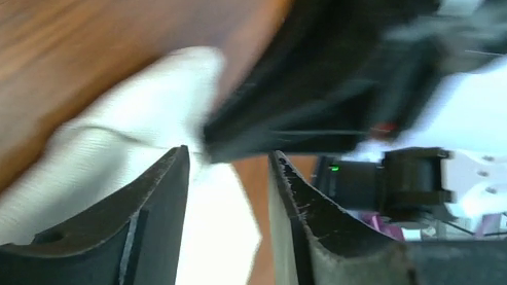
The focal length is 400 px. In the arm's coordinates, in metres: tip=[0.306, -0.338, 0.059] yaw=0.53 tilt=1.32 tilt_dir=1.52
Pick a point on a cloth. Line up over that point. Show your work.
Cloth: at (154, 113)
Where the gripper would land: (141, 155)
Offset right in the picture ≈ 0.006 m
Offset up in the picture ≈ 0.018 m
Picture right, in the arm's axes = (cos(yaw), sin(yaw)) = (cos(0.53), sin(0.53)) = (0.863, 0.506)
Picture up, in the arm's axes = (-sin(yaw), cos(yaw)) = (-0.506, 0.863)
Move = offset right × picture right + offset up × picture up = 0.006 × (0.863, 0.506) + 0.018 × (-0.506, 0.863) = (-0.004, 0.019) m
Goal = tip + move = (0.306, -0.338) + (-0.004, 0.019) = (0.302, -0.319) m
Distance to move = √((-0.004)² + 0.019²) = 0.019 m
Lined up before the move (within 0.02 m)? 0.019 < 0.02, so yes
